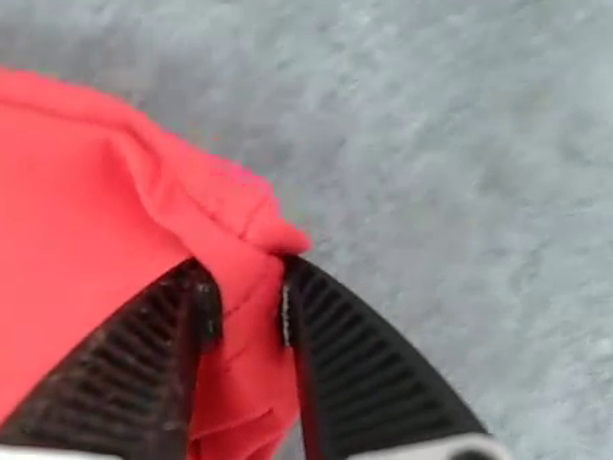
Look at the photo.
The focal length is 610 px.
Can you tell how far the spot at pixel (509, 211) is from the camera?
195 mm.
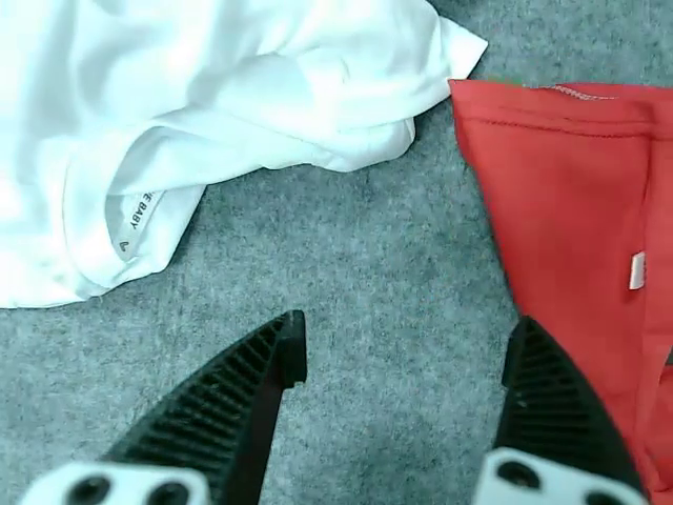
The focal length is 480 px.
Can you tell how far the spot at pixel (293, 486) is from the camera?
239 mm.
